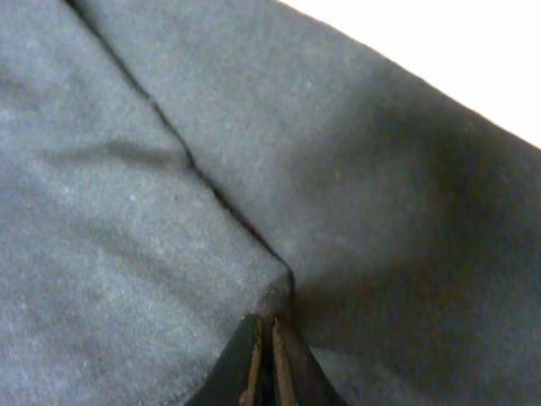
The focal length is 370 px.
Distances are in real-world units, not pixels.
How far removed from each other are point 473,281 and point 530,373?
24mm

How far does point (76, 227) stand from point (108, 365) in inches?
1.71

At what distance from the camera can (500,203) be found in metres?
0.088

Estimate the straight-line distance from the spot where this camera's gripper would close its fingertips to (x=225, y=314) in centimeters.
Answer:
1.3

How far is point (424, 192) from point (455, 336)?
0.036 m

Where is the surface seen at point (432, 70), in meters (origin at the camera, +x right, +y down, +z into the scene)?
(0.039, -0.032, 0.089)

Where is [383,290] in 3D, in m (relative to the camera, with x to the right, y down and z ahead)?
(0.029, 0.023, 0.095)

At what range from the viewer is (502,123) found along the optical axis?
0.085 metres

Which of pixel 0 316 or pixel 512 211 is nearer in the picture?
pixel 512 211

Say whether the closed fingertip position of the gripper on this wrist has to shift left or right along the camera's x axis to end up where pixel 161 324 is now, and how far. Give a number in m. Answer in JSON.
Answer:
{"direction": "left", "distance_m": 0.030}

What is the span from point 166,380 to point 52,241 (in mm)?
57

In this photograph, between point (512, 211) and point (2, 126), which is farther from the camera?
point (2, 126)

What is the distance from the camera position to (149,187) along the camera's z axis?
0.357ft

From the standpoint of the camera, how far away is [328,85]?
98 mm

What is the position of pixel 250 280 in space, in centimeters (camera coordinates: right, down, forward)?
(-0.5, 2.1, 10.2)

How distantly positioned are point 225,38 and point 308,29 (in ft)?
0.078

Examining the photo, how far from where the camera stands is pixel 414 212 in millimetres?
94

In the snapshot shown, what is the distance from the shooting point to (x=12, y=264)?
117mm

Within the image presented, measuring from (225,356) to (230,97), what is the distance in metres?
0.069

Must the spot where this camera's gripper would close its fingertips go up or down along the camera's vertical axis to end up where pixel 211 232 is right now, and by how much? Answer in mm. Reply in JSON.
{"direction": "up", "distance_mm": 26}

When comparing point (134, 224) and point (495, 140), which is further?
point (134, 224)

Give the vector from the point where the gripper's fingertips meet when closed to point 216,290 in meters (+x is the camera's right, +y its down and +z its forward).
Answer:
(-0.014, -0.010, 0.008)

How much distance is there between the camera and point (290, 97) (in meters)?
0.100

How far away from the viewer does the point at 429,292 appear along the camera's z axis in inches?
3.61

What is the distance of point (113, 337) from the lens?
0.108m
